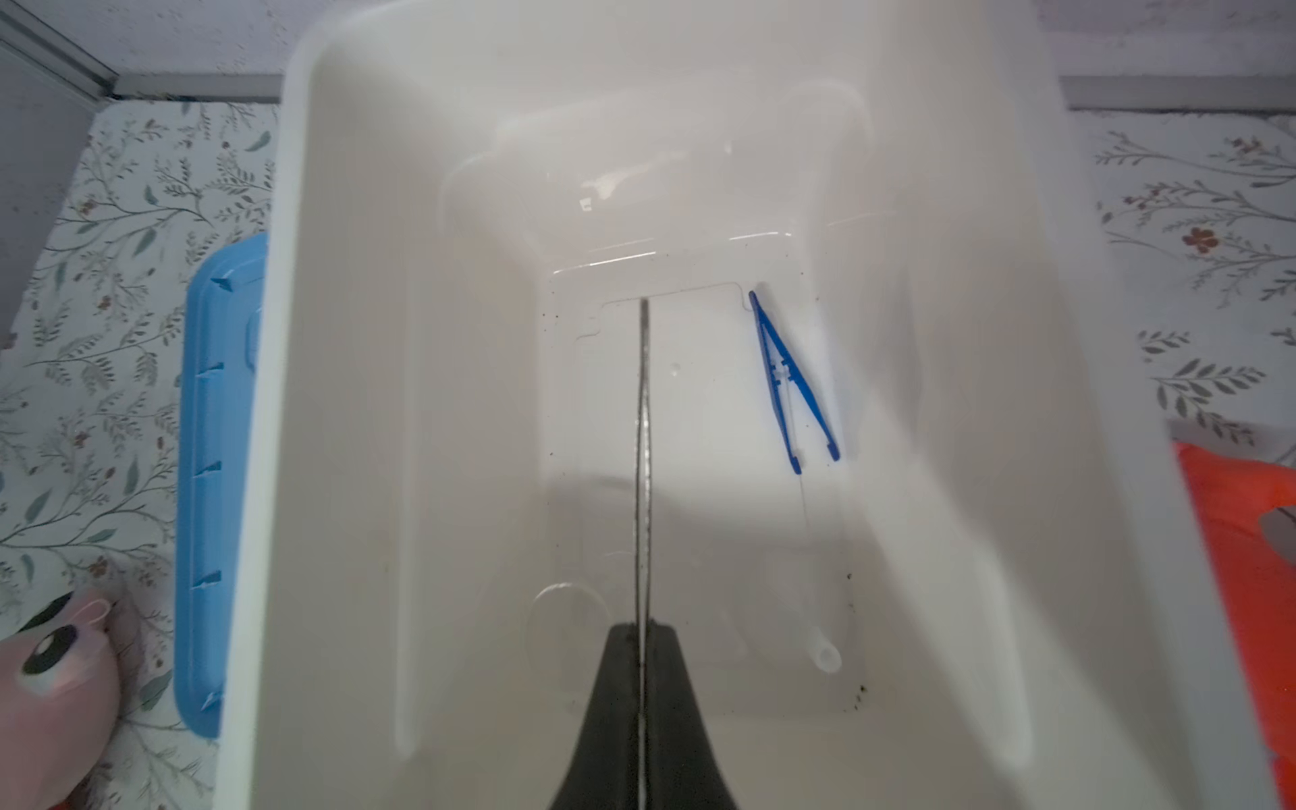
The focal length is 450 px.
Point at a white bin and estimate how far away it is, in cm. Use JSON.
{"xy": [537, 161], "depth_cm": 23.1}
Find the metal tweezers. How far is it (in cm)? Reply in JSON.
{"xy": [636, 757], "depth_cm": 6.5}
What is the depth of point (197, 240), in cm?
39.8
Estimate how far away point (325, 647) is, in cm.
14.1
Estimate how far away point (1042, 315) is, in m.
0.11
